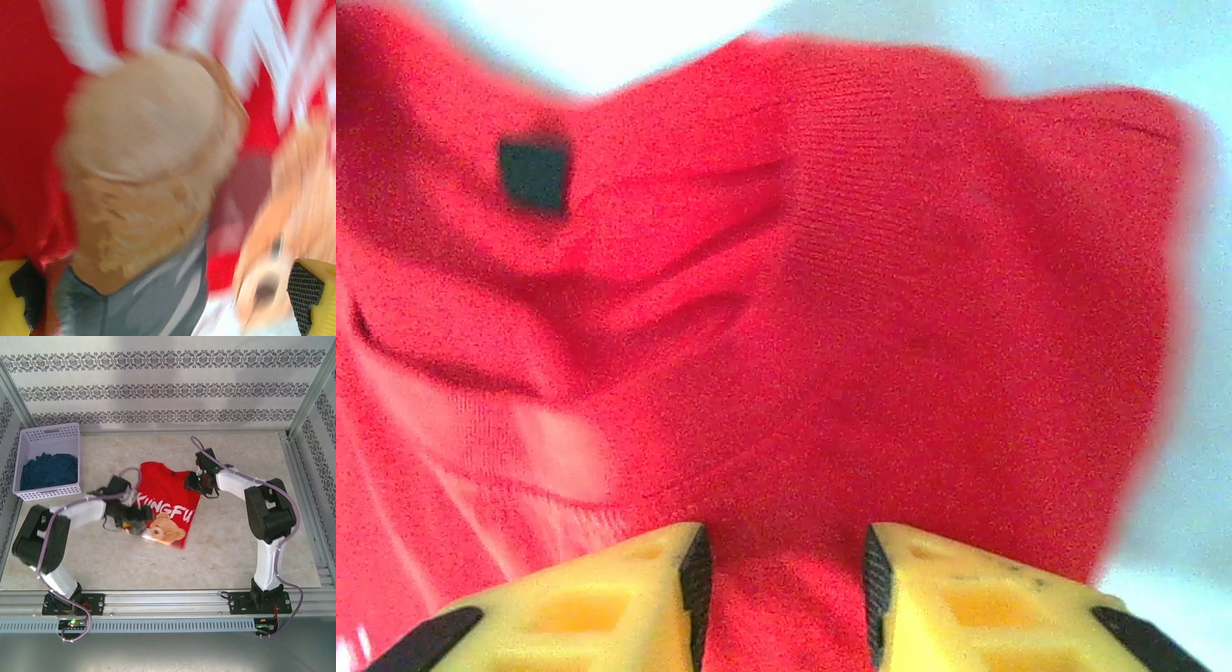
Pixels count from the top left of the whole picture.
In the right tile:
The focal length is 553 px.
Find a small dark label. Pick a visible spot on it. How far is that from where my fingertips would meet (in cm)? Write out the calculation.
Where the fingertips would meet: at (787, 550), depth ≈ 9.3 cm
Small dark label: at (534, 171), depth ≈ 11.7 cm
Forward = object depth - fingertip depth = 11.7 - 9.3 = 2.4 cm
Right of the fingertips ≈ -5.4 cm
Down from the fingertips ≈ -7.2 cm
Distance = √(forward² + right² + down²) = √(2.4² + (-5.4)² + (-7.2)²) = 9.3 cm
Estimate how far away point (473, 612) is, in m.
0.063
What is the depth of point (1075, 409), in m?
0.094
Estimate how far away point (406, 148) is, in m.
0.122
